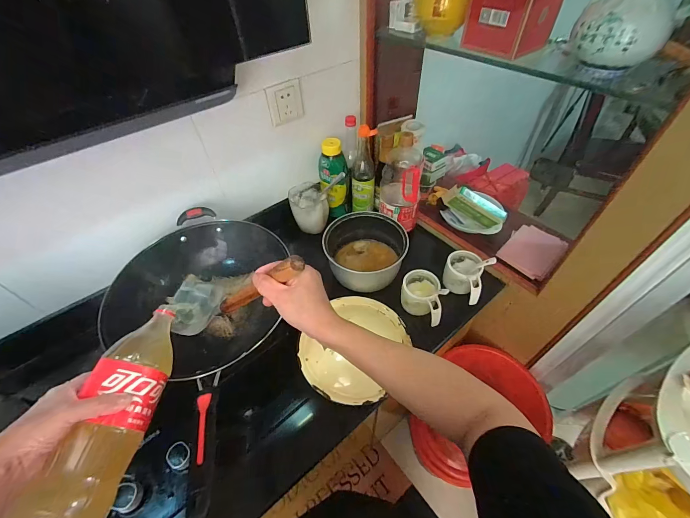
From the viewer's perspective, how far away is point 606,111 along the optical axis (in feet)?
6.46

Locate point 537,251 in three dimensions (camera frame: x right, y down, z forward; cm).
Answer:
(44.1, -1.8, 69.3)

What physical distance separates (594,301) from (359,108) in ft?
2.33

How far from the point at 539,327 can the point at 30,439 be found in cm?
92.8

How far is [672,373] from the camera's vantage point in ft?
1.50

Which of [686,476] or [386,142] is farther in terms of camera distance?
[386,142]

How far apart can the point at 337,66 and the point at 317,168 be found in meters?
0.26

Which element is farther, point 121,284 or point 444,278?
point 444,278

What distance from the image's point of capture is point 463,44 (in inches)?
23.38

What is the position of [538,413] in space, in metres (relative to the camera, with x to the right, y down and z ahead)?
(0.509, 0.404, 0.793)

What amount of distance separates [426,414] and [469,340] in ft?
2.26

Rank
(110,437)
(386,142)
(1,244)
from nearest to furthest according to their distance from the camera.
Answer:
1. (110,437)
2. (1,244)
3. (386,142)

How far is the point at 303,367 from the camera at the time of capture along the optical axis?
2.067 feet

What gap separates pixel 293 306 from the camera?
36.5 cm

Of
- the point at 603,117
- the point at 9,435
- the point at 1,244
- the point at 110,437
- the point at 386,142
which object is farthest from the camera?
the point at 603,117

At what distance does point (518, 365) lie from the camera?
83.3 cm

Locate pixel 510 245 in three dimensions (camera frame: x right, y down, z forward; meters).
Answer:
(0.414, -0.034, 0.758)

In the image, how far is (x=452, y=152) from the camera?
1.22 meters

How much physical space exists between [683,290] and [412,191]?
52.5cm

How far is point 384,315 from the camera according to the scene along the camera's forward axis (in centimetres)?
71.4

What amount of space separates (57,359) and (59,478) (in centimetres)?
49.8

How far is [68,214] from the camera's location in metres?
0.61

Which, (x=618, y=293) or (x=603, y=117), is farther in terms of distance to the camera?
(x=603, y=117)
